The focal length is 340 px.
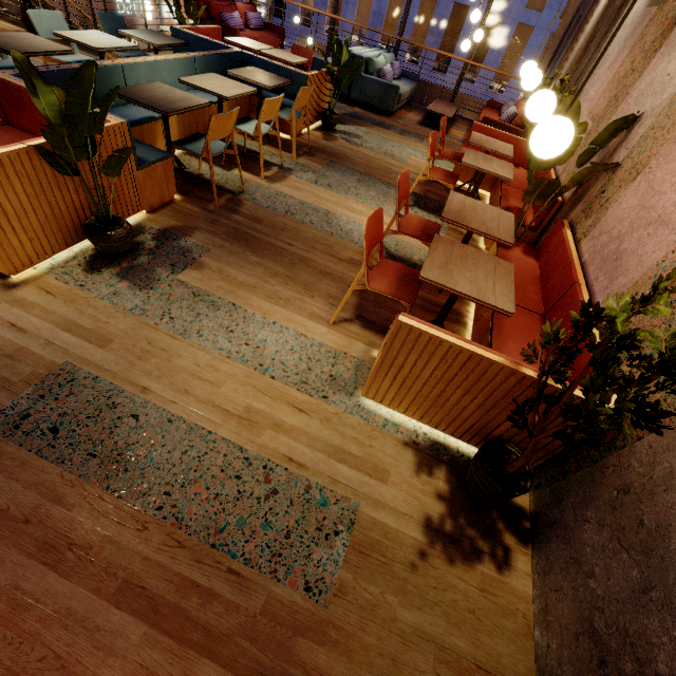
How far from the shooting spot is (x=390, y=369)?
2084 mm

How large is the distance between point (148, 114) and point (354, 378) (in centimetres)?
380

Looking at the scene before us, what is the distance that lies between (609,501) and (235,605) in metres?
1.78

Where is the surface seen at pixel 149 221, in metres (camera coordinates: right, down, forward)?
(-1.79, -1.11, 3.21)

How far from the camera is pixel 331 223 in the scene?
3912 millimetres

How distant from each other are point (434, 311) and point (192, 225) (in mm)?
2498

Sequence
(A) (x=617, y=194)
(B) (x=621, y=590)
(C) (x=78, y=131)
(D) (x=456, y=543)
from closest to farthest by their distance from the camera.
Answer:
(B) (x=621, y=590), (D) (x=456, y=543), (C) (x=78, y=131), (A) (x=617, y=194)

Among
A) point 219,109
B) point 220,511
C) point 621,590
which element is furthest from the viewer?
point 219,109

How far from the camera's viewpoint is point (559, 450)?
6.59ft

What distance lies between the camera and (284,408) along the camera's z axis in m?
2.21

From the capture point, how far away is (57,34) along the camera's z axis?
396cm

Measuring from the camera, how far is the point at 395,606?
163 centimetres

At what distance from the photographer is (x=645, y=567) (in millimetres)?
1301

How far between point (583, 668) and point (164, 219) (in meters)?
4.14

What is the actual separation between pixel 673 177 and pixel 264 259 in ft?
9.87

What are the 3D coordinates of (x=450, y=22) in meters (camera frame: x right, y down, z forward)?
(8.64, -24.22, 25.97)

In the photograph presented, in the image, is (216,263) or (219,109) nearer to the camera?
(216,263)

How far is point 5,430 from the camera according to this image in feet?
5.83

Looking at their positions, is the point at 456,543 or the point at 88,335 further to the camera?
the point at 88,335

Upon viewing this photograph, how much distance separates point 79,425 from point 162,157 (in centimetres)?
257

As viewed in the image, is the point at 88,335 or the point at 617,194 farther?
the point at 617,194

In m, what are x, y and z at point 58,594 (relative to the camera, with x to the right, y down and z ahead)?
(-1.17, 1.07, 1.41)

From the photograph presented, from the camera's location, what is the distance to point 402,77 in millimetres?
8586
